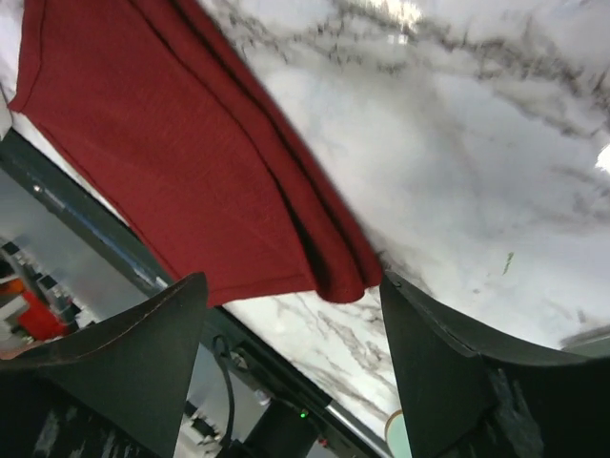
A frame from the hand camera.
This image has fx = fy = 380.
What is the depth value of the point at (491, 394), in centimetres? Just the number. 6.1
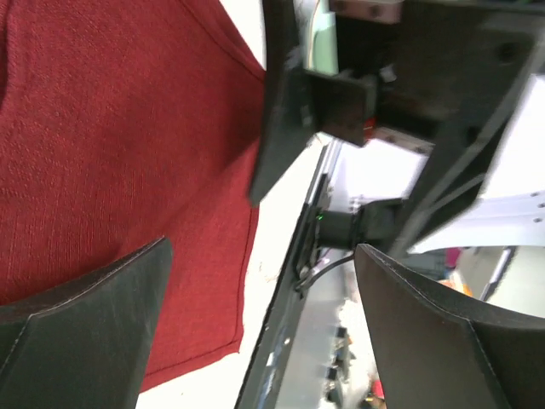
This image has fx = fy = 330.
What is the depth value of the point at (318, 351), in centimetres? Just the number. 69.1
